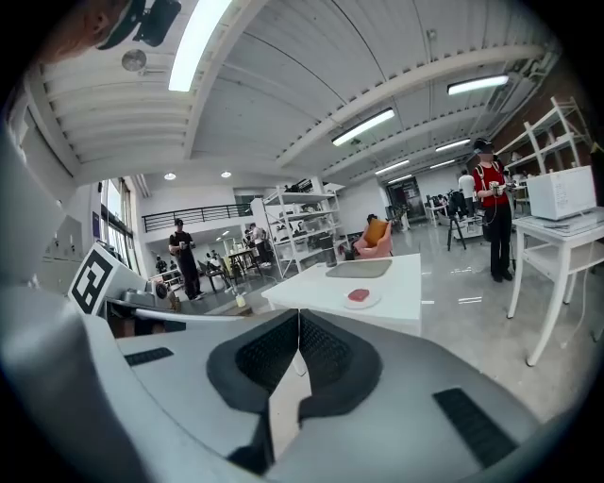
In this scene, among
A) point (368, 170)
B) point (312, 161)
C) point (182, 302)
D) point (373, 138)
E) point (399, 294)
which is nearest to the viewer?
point (399, 294)

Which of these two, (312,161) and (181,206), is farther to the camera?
(181,206)

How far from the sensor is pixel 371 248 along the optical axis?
2486 mm

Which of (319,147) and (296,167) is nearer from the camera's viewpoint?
(319,147)

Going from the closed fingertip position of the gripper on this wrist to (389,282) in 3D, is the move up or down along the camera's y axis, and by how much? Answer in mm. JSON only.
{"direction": "down", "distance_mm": 140}

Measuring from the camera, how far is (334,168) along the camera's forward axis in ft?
13.94

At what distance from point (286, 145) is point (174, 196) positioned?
6.24 metres

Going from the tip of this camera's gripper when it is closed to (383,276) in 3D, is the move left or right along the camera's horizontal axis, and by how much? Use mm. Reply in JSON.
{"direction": "right", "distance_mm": 398}

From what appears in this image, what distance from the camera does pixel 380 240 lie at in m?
2.39

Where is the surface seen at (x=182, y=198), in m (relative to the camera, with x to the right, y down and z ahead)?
(-5.659, -1.876, 5.530)

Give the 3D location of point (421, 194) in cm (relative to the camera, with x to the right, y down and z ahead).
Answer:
(439.0, -158.5, 423.0)

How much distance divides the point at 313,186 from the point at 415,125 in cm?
328.4

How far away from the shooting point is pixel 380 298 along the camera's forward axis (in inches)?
17.96

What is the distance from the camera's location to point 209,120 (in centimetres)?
146.8

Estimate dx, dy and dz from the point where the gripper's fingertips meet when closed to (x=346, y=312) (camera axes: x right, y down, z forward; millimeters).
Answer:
(163, 205, 343)

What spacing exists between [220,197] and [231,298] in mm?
5788

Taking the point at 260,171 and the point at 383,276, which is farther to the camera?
the point at 260,171

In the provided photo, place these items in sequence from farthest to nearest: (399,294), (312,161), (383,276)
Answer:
(312,161), (383,276), (399,294)

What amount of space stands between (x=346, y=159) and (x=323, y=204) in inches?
61.22

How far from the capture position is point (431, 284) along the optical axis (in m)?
1.51

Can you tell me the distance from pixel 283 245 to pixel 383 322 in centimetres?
253.5

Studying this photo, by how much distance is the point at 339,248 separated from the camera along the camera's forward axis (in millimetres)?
4141

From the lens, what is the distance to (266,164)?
9.812 feet

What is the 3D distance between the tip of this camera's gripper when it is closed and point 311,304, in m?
0.52

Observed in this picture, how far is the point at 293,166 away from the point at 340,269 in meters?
3.46

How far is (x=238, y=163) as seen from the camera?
8.449 ft

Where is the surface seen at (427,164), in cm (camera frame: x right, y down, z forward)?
(450.4, -263.9, 381.8)
